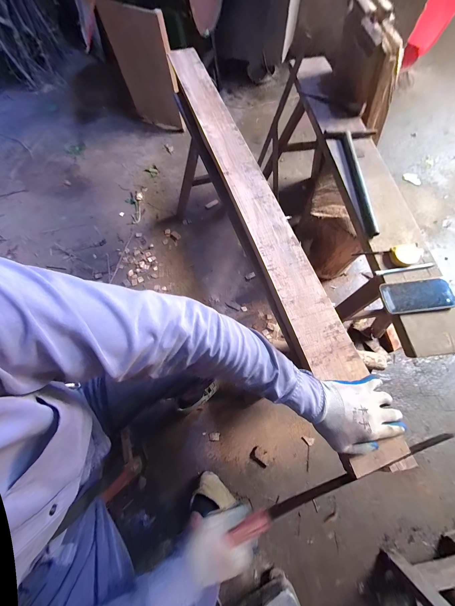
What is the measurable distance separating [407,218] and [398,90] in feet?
5.616

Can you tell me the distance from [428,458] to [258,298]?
33.85 inches

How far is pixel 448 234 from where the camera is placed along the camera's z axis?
3.933 feet

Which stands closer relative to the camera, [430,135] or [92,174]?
[92,174]

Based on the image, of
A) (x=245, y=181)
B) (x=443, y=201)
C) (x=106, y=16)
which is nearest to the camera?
(x=245, y=181)

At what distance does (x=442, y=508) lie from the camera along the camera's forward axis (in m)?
0.731

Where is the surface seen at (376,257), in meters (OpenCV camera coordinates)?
(0.387, -0.118, 0.567)

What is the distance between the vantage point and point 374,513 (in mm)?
694

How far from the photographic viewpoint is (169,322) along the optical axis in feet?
0.841

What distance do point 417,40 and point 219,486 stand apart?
3.099 metres

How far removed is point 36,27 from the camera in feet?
4.803

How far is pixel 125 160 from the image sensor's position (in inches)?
53.05

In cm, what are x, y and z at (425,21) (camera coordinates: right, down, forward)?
(142.3, -202.4, 157.2)

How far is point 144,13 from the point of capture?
3.379 ft

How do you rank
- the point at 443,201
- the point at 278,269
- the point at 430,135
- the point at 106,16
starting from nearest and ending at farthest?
the point at 278,269 < the point at 106,16 < the point at 443,201 < the point at 430,135

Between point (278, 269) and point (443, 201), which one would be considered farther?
point (443, 201)

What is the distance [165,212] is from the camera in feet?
3.952

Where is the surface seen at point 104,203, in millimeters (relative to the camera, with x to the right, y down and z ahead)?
(-689, -560, 1224)

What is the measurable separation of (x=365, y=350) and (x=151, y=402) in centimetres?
88.7

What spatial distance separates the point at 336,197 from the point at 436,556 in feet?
3.922

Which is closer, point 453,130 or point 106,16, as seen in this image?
point 106,16

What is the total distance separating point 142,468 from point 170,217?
1.128 meters

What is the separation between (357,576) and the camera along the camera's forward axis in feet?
2.059
